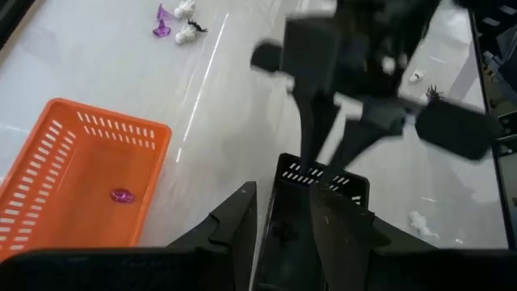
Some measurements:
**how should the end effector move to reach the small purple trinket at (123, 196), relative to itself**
Estimate: 15.8 cm to the left, 8.8 cm down and 14.7 cm forward.

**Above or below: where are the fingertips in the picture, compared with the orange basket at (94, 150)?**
The fingertips appear below the orange basket at (94, 150) in the picture.

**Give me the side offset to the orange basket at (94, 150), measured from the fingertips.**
Close to 19.5 cm to the left.

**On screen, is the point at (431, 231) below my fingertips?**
Yes.

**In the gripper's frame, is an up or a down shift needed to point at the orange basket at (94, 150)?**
To aim directly at the orange basket at (94, 150), the end effector must shift, in its own frame, down.

